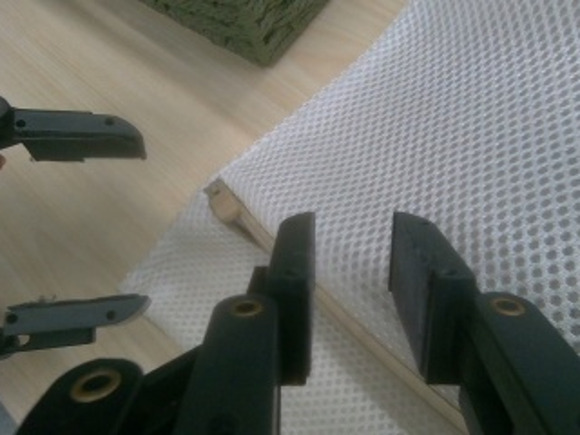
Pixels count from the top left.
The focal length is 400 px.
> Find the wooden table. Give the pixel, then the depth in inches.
column 106, row 73, 10.3 inches
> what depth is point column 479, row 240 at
Maybe 4.6 inches.
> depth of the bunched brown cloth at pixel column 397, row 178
I can't tell, because I don't see any bunched brown cloth.
